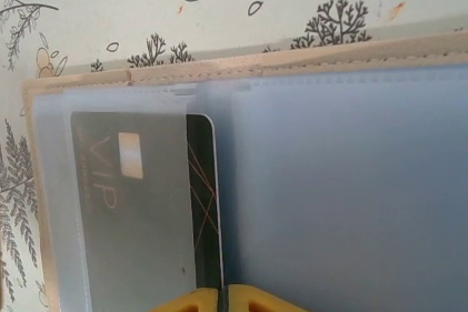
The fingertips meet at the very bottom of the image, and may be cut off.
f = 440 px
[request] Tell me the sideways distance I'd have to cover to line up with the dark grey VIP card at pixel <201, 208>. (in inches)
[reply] 0.2 inches left
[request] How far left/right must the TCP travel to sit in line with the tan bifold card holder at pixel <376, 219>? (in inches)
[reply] 1.1 inches right
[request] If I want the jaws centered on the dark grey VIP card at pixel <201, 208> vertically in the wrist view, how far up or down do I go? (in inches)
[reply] 0.7 inches up
